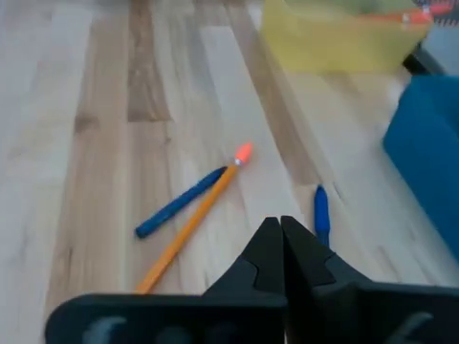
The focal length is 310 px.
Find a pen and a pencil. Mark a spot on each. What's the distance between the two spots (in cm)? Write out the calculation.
Pen: pixel (182, 203), depth ≈ 22.7 cm
Pencil: pixel (192, 223), depth ≈ 21.6 cm
Gap across the image ≈ 1.6 cm
Depth gap = 22.7 − 21.6 = 1.1 cm
Total distance = √(gap across the image² + depth gap²) = √(1.6² + 1.1²) = 1.9 cm
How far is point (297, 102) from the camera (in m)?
0.334
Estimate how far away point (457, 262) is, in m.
0.237
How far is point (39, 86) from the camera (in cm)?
28.6
